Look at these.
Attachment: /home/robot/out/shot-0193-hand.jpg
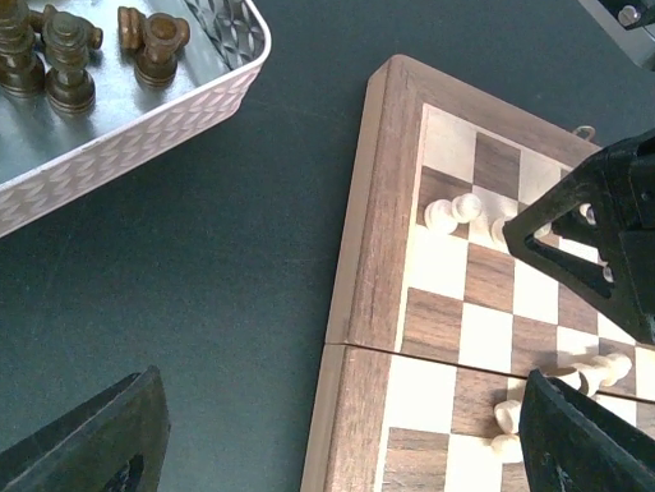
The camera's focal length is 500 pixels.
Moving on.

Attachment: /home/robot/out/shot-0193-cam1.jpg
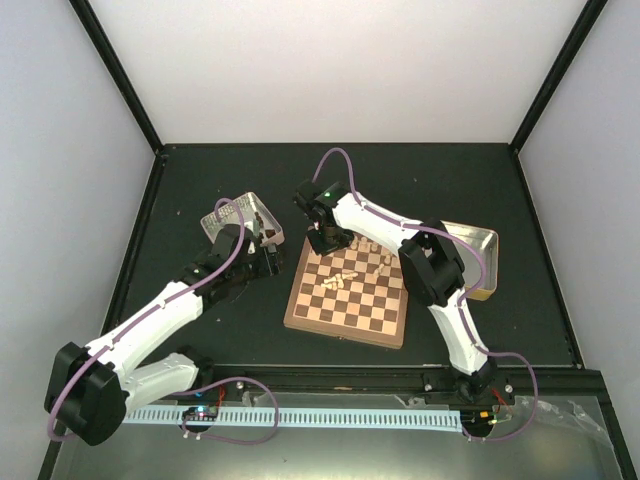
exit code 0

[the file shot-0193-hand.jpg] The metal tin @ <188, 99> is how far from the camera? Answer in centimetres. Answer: 16.9
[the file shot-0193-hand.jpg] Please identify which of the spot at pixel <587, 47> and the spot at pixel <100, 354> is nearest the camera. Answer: spot at pixel <100, 354>
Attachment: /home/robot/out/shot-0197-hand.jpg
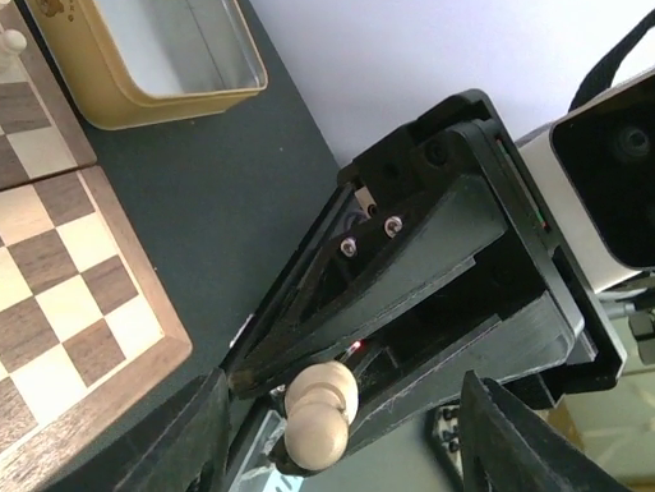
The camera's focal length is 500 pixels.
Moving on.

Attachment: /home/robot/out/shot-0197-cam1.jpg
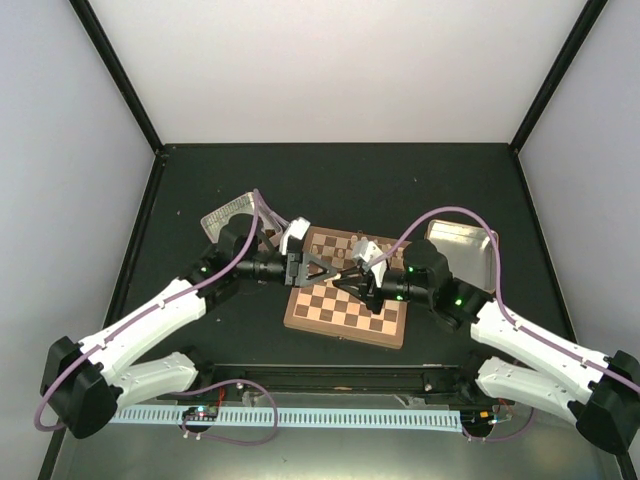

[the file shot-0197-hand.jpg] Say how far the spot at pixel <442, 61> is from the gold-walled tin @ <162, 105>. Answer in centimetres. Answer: 40.4
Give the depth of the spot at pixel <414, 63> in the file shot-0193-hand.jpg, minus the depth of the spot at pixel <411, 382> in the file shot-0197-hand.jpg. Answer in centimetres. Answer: 12.7
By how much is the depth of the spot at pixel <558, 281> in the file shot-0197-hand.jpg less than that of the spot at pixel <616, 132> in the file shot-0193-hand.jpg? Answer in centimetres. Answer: 20.3
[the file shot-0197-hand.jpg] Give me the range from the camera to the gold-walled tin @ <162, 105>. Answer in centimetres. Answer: 37.0
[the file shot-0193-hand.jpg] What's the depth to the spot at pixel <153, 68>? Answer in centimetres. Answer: 20.3
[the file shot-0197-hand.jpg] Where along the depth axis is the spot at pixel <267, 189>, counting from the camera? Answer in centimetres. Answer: 53.6
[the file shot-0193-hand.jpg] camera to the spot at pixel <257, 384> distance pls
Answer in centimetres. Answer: 21.1
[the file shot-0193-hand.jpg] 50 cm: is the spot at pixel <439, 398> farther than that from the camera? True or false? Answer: False.
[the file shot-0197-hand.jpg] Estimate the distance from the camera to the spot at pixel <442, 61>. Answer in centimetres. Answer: 63.7
